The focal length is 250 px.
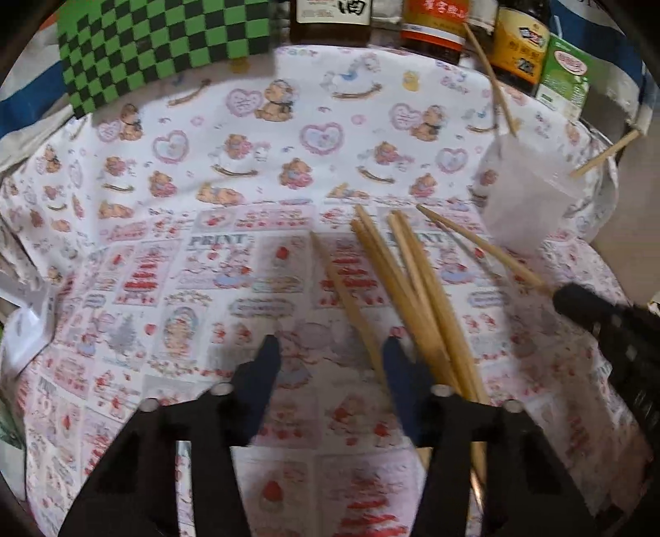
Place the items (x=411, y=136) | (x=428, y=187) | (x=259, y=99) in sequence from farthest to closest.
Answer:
(x=428, y=187), (x=411, y=136), (x=259, y=99)

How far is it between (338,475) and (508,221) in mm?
247

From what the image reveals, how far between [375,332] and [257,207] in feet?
0.52

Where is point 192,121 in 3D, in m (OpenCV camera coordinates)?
(-0.109, -0.123, 0.153)

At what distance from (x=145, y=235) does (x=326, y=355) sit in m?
0.21

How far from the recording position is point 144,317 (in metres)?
0.15

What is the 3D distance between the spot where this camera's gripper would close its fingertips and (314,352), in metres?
0.02

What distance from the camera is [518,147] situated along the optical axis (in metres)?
0.15

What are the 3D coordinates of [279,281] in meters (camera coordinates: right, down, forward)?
(-0.035, 0.004, 0.177)

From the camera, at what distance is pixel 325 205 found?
23.3 centimetres

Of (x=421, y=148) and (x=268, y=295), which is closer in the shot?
(x=268, y=295)

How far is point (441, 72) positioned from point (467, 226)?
150 mm

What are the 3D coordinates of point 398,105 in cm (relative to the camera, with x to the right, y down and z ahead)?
(5.7, -13.9, 16.8)

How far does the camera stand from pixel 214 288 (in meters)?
0.17

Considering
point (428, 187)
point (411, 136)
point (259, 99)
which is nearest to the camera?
point (259, 99)

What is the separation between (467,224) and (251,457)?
26.5cm

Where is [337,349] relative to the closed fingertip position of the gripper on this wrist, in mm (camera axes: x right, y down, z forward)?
(5, 9, 17)

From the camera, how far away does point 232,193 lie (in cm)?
22.2

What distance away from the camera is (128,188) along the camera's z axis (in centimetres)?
18.4

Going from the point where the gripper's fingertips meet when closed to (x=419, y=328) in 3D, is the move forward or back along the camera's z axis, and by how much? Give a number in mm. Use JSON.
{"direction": "forward", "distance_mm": 20}

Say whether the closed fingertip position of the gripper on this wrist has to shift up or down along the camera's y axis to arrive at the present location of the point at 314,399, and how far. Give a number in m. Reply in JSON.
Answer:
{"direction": "down", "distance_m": 0.033}

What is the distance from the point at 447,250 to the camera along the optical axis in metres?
0.20

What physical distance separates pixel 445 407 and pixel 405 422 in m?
0.01

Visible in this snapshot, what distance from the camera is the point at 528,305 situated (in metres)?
0.17

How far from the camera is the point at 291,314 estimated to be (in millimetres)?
161

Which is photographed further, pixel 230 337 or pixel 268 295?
pixel 268 295
